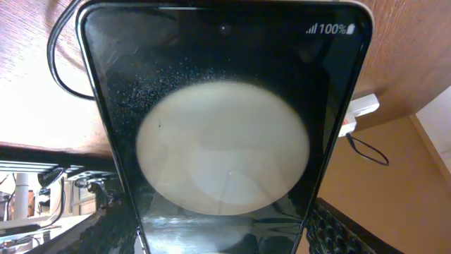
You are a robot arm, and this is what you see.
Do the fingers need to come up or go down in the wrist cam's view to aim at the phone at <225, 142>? up
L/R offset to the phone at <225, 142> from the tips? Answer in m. right: 0.001 metres
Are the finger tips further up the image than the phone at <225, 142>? no
